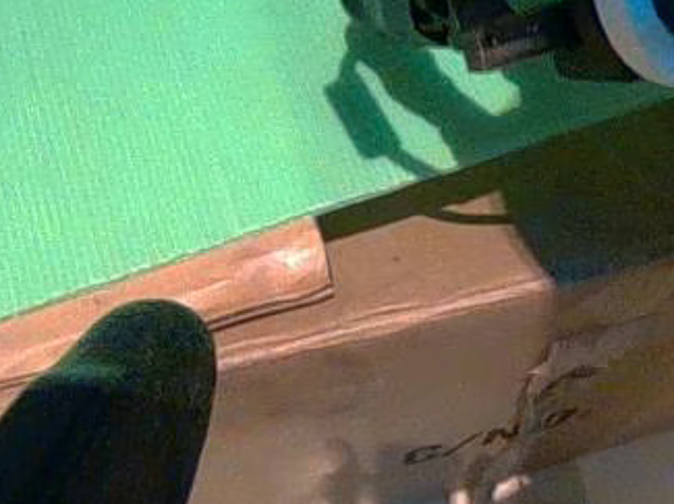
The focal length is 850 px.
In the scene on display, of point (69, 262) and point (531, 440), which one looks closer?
point (69, 262)

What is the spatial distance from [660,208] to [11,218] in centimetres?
20.3

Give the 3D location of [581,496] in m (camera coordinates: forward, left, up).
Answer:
(0.684, -0.205, -0.207)

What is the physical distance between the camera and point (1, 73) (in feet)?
0.936

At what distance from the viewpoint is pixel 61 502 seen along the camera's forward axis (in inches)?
2.63

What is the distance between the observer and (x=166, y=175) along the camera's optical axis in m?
0.266

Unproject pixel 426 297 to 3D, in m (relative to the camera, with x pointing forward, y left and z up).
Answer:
(0.259, -0.027, -0.015)

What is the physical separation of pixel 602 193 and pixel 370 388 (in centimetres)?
11.1

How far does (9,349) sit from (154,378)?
17.8 cm

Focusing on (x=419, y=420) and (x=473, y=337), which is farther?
(x=419, y=420)

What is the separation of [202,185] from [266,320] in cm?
4.6

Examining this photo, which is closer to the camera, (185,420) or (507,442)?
(185,420)

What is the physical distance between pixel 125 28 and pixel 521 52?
15.0cm

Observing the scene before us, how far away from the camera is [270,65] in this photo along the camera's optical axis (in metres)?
0.282

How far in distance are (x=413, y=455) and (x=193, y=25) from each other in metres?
0.283

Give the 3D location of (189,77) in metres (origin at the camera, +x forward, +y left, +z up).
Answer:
(0.281, 0.048, 0.056)

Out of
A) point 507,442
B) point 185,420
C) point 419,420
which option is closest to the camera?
point 185,420

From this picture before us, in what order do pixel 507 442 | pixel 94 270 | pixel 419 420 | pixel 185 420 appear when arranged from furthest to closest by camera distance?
pixel 507 442, pixel 419 420, pixel 94 270, pixel 185 420

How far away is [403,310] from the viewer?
258mm

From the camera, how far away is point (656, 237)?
264mm

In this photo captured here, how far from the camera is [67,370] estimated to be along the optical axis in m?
0.083

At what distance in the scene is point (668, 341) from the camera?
0.370m

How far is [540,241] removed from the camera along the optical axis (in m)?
0.265
